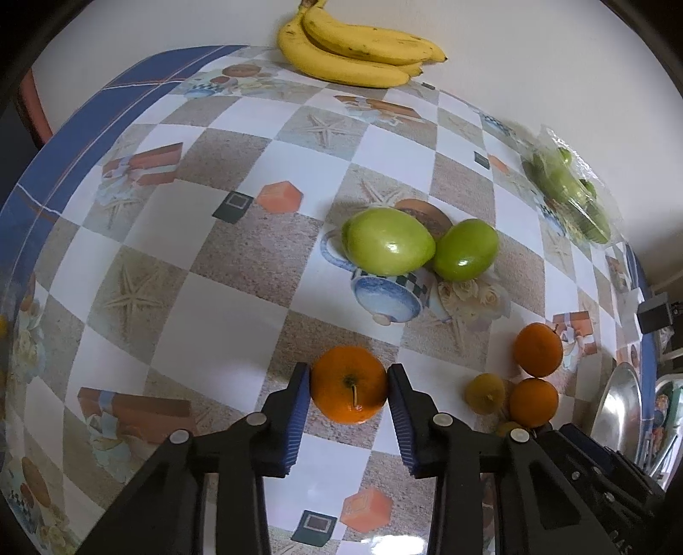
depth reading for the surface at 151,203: 14.0 cm
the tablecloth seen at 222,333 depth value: 12.8 cm
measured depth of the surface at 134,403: 10.3 cm
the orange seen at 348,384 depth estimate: 10.5 cm
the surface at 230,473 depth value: 5.3 cm
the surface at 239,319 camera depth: 13.2 cm
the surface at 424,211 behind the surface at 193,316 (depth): 5.2 cm
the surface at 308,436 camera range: 12.1 cm
